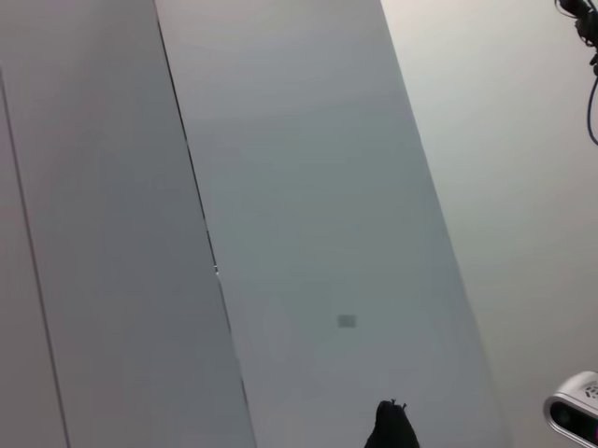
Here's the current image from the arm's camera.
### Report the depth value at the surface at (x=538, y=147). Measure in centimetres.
~210.4 centimetres

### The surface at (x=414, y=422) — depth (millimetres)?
~910 millimetres

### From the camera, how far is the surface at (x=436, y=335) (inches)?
~36.3 inches

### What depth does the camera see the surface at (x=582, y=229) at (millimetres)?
~2066 millimetres

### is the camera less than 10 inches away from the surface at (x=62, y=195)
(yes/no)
no

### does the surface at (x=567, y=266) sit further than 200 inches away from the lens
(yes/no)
no

